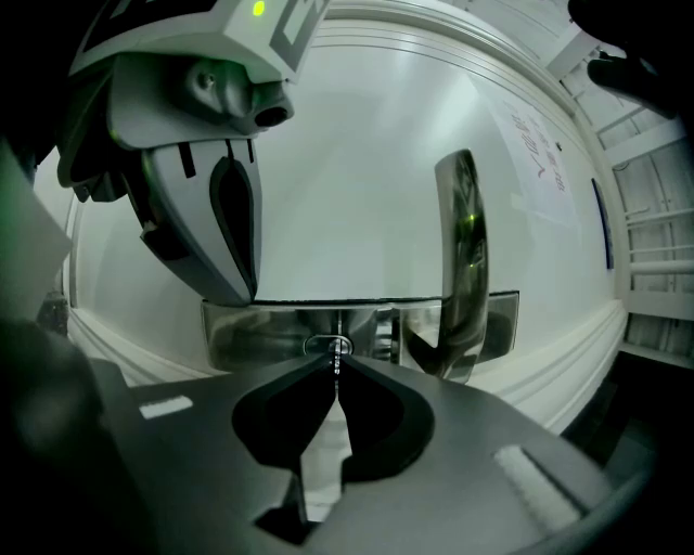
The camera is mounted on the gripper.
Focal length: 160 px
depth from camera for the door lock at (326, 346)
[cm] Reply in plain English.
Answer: That's 11.9 centimetres.
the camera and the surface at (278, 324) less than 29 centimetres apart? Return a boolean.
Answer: True
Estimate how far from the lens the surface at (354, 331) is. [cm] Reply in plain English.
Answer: Estimated at 12.0 centimetres.
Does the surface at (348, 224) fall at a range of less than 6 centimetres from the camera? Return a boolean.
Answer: False
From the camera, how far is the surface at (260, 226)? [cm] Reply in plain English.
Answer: It's 11.2 centimetres away.
